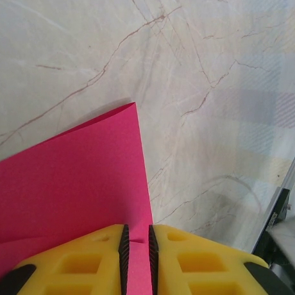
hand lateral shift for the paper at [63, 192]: left by 2.2 centimetres
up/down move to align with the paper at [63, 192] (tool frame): up by 2.7 centimetres
